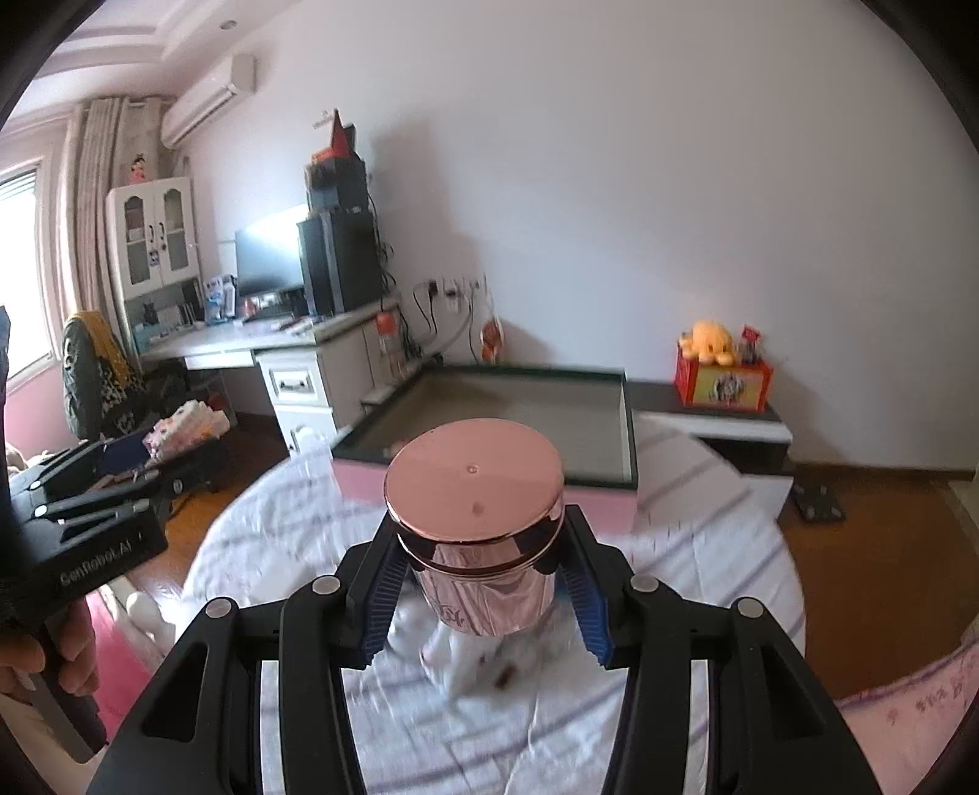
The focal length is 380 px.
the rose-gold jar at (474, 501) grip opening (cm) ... 4
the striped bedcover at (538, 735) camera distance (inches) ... 6
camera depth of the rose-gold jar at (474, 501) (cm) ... 9
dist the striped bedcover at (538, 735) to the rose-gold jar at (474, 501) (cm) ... 17
